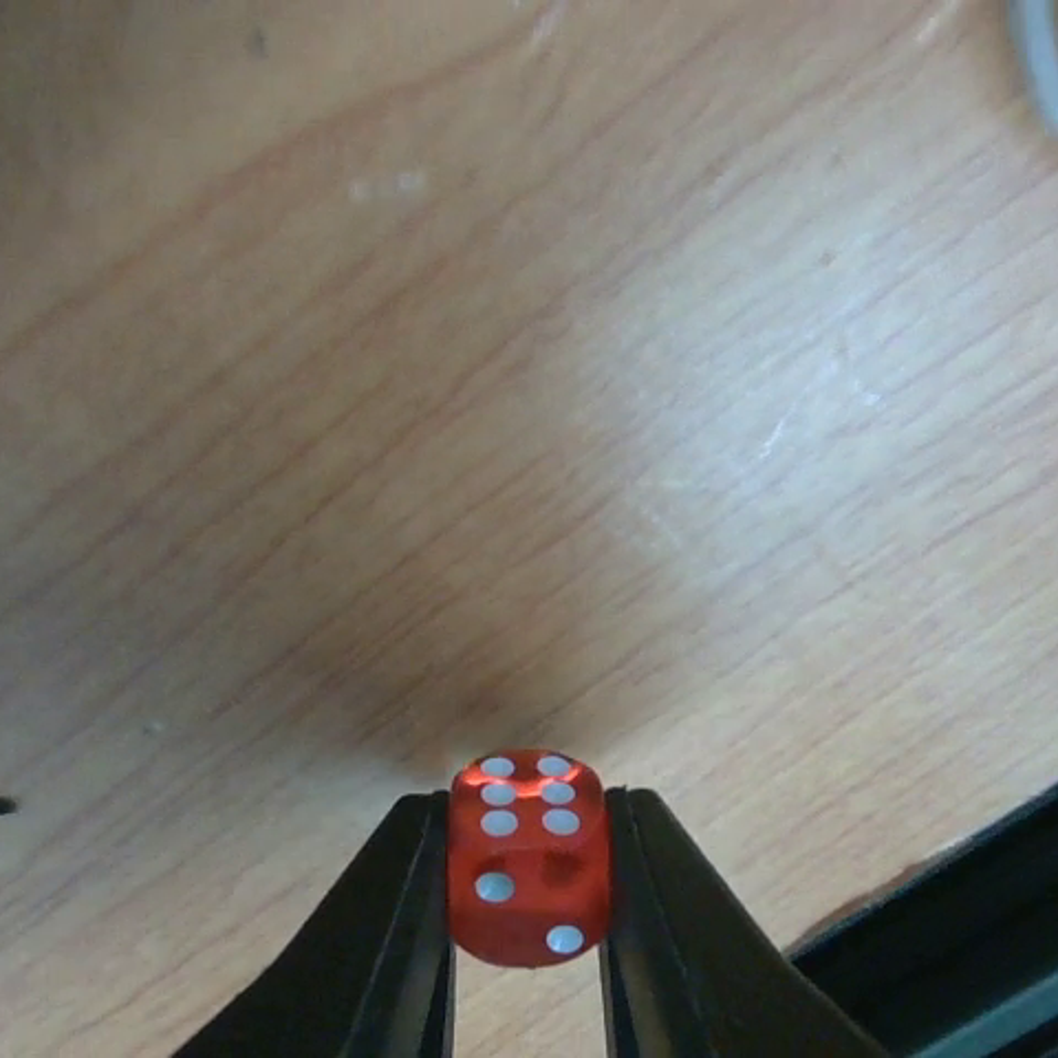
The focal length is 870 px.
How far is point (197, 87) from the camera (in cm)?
7.6
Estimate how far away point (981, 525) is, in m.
0.102
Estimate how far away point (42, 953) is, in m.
0.108
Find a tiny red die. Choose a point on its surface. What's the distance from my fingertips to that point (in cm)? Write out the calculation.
Where the fingertips would meet: pixel (531, 844), depth ≈ 9.5 cm
Tiny red die: pixel (527, 856), depth ≈ 8.4 cm
Ahead = object depth - fingertip depth = 8.4 - 9.5 = -1.1 cm
Right of the fingertips ≈ 0.0 cm
Down from the fingertips ≈ -0.3 cm
Straight-line distance = √(ahead² + right² + down²) = √((-1.1)² + 0.0² + (-0.3)²) = 1.1 cm
